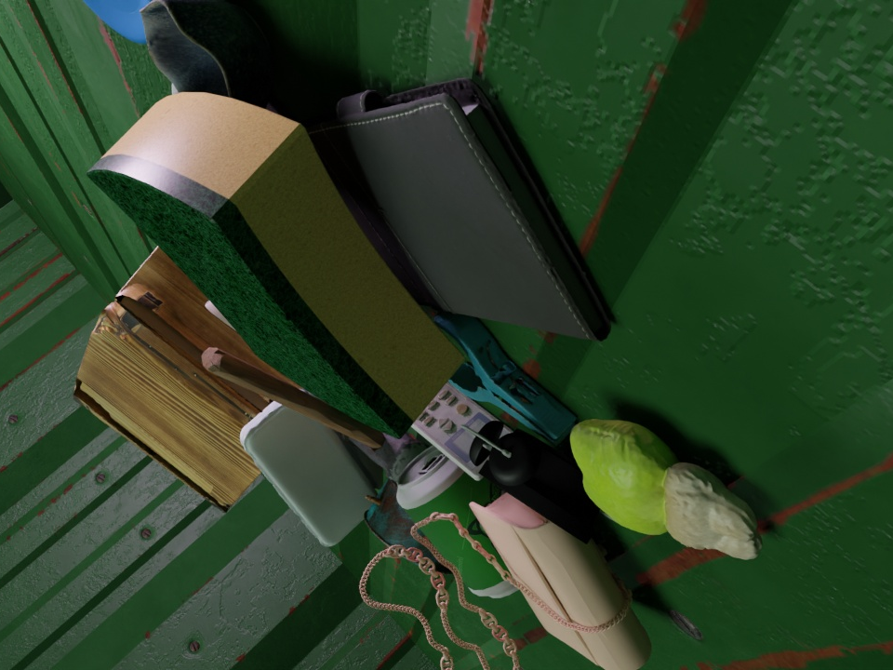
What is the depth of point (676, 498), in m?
0.481
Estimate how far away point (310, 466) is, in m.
0.948
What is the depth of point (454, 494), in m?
0.769
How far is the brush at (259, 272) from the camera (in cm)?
60.2
